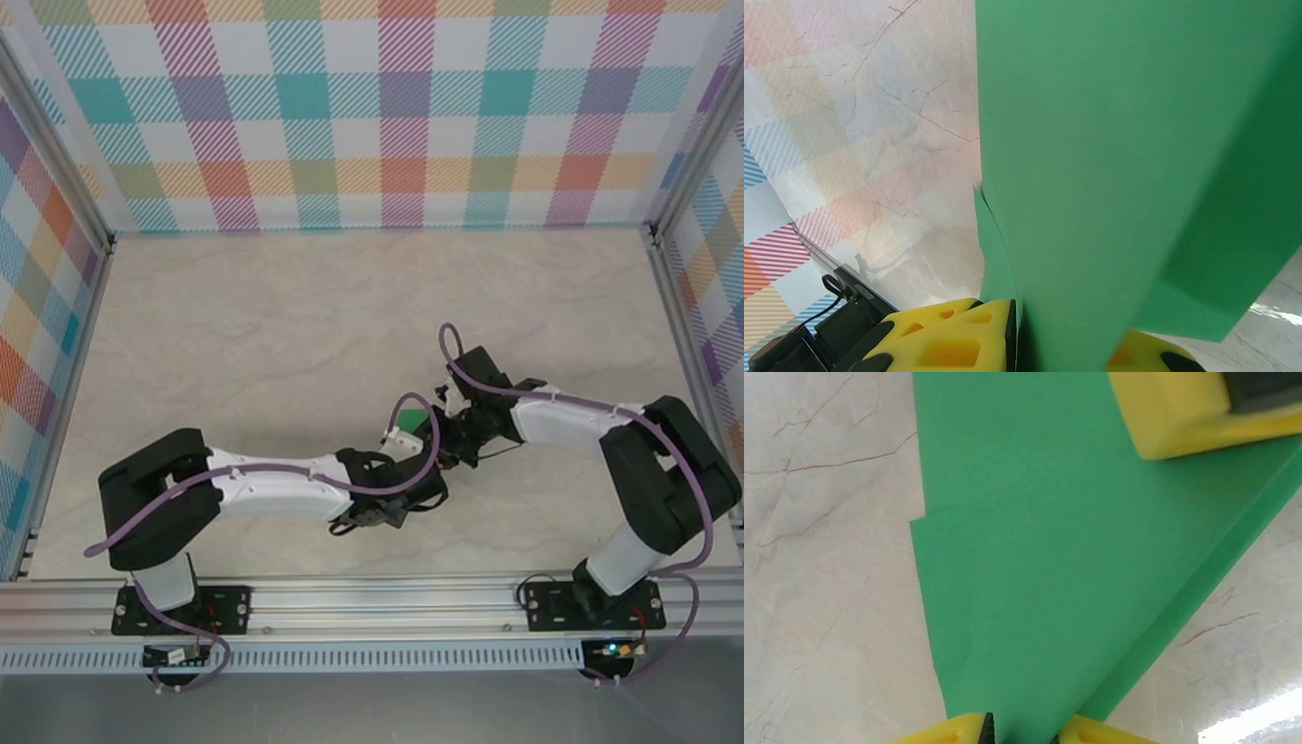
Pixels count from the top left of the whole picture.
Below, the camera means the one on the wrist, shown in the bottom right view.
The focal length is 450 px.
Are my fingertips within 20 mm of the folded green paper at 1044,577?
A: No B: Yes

A

